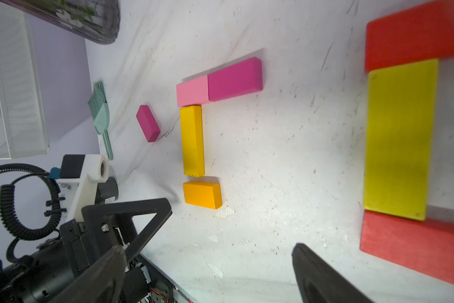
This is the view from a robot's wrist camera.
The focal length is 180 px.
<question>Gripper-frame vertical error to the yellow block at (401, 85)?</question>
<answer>up: 2.9 in</answer>
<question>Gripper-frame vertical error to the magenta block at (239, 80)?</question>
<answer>up: 2.8 in</answer>
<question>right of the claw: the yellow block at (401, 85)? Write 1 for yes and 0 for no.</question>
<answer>1</answer>
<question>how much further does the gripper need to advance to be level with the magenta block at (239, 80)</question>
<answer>5.2 in</answer>
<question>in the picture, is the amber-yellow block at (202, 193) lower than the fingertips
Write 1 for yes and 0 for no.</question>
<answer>0</answer>
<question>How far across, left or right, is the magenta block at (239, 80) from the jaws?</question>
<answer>right: 1.2 in</answer>
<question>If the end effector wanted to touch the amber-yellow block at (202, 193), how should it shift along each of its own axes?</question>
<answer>left: 0.3 in, down: 2.5 in, forward: 5.1 in</answer>
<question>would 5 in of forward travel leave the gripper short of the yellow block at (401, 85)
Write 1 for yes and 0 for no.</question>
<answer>0</answer>
